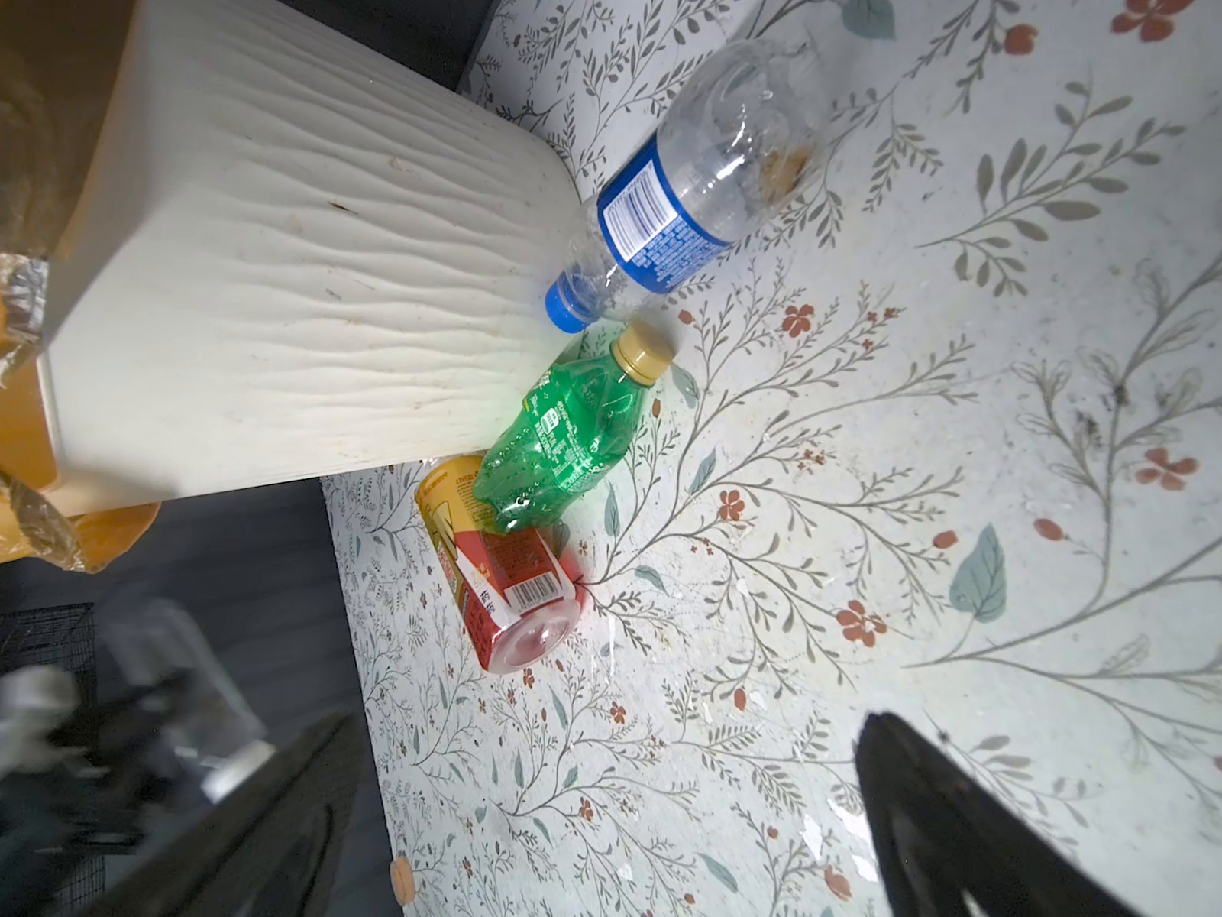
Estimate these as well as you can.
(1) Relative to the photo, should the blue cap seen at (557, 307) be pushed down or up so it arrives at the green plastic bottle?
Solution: down
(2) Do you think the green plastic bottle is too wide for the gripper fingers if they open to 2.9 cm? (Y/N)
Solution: Y
